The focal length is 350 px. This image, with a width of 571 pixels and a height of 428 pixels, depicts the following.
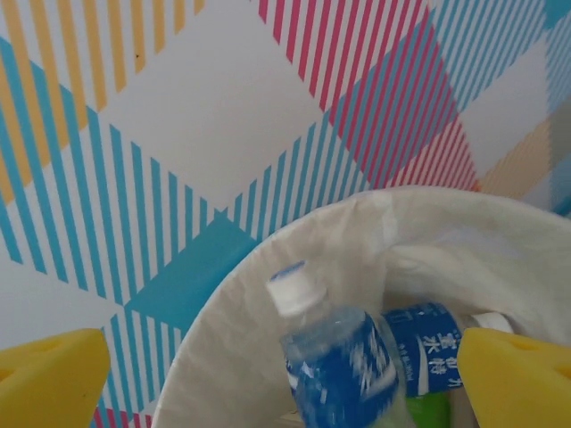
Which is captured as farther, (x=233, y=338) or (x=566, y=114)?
(x=566, y=114)

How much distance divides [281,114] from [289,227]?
0.073m

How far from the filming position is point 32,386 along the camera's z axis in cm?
6.7

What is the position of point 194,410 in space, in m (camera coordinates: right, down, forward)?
(-0.057, 0.131, 0.232)

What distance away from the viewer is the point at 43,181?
0.535ft

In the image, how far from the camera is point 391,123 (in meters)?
0.240

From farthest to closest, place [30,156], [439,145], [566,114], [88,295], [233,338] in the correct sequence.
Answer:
[566,114] → [439,145] → [233,338] → [88,295] → [30,156]

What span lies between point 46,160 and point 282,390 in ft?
0.816

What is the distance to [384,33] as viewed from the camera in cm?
20.2

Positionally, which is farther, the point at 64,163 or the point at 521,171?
the point at 521,171

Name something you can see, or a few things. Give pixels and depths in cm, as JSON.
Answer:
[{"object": "blurred blue-label bottle", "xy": [335, 366], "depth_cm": 17.9}]

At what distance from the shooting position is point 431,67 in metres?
0.229

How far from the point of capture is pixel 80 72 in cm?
14.8

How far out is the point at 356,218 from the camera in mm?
218

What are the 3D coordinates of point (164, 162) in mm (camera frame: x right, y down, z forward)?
(-61, -28, 184)

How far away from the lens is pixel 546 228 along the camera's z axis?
15.1 cm

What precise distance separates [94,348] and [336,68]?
181 mm

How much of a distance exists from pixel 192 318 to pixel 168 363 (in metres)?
0.048
